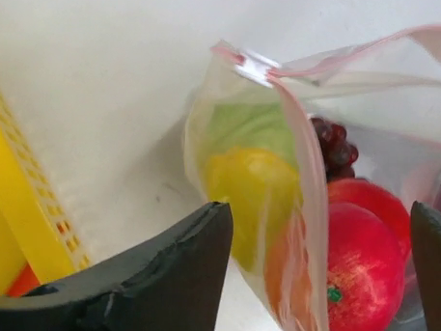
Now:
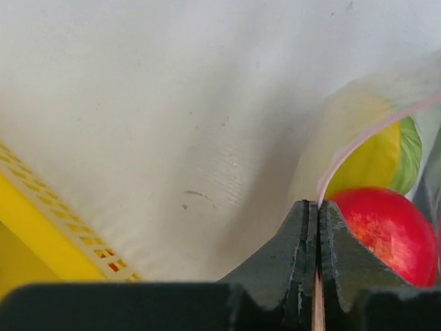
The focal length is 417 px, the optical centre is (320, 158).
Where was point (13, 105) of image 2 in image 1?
[15, 39]
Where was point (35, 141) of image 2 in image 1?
[24, 83]
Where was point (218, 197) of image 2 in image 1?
[194, 198]
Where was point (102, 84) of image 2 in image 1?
[115, 48]
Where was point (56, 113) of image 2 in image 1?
[57, 62]
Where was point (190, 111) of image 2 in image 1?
[194, 104]
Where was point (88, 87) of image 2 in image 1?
[99, 46]
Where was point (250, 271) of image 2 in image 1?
on the gripper
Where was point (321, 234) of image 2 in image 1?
on the gripper
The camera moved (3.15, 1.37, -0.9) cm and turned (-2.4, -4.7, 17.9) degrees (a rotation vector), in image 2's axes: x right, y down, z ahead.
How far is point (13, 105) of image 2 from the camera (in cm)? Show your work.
In image 1: (15, 39)
Lens distortion: small
Without the rotation = (15, 39) rotated by (2.4, 4.7, -17.9) degrees = (39, 118)
Parallax in x = 39 - 13 = 26 px
Pixels from centre = 39 - 320 = -281 px
Depth = (focal length * move right - pixels from centre * move ahead) / parallax = (417 * 3.15 - (-281) * (-0.9)) / 26 = (1313.55 - 252.9) / 26 = 1060.65 / 26 = 40.8 cm
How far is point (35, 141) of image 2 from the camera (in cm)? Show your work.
In image 1: (24, 83)
Lens distortion: small
Without the rotation = (24, 83) rotated by (2.4, 4.7, -17.9) degrees = (61, 155)
Parallax in x = 61 - 35 = 26 px
Pixels from centre = 61 - 320 = -259 px
Depth = (focal length * move right - pixels from centre * move ahead) / parallax = (417 * 3.15 - (-259) * (-0.9)) / 26 = (1313.55 - 233.1) / 26 = 1080.45 / 26 = 41.6 cm
